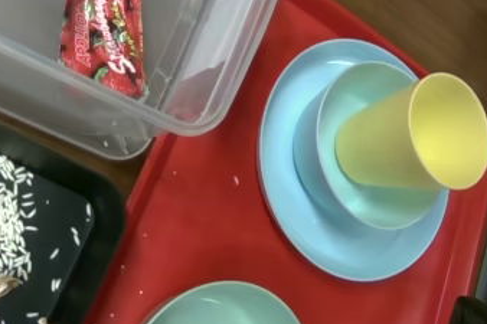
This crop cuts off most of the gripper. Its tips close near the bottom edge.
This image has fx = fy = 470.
To reach the black tray at <71, 187>, the hand has to go left.
Counting only the direction the gripper points, the black tray at <71, 187> is ahead of the jaw tips by 6.9 inches.
